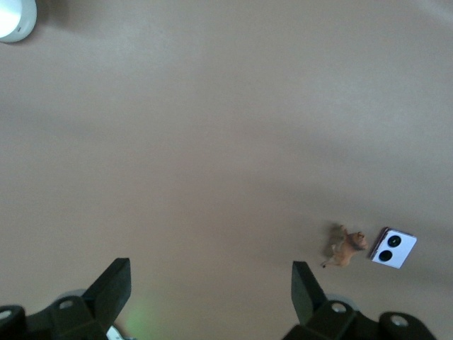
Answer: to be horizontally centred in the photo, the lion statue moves left.
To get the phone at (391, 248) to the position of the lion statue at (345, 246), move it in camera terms 4.8 in to the left, 0.6 in up and 1.5 in back.
